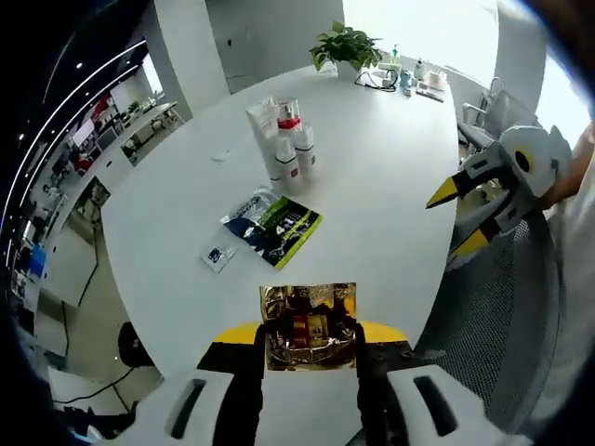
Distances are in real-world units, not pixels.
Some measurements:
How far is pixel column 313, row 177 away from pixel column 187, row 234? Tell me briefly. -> Somewhere around 280mm.
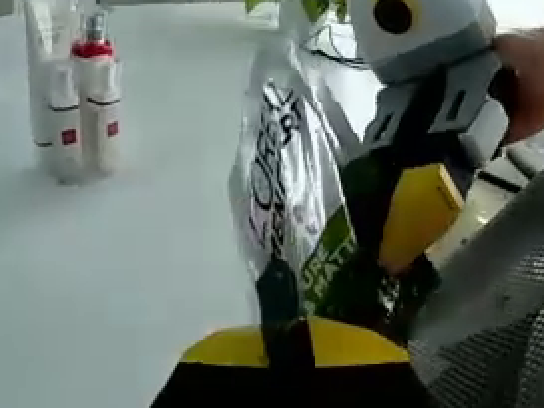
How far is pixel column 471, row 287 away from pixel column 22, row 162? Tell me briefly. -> Somewhere around 426mm.
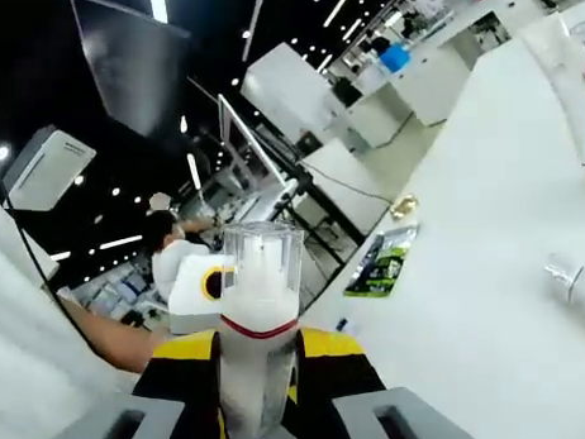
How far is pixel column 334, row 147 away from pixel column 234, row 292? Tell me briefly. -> Somewhere around 2101mm.
